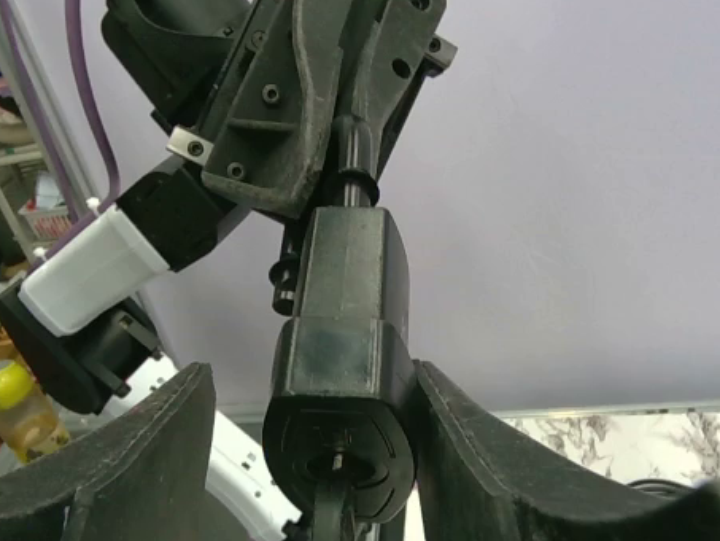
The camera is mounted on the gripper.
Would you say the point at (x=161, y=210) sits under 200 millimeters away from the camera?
No
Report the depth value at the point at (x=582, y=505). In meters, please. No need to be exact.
That's 0.06 meters.
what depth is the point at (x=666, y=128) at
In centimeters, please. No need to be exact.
63 centimeters or so.
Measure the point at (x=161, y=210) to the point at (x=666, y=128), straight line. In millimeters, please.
Around 511 millimeters, point to point.
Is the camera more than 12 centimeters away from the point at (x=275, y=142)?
Yes
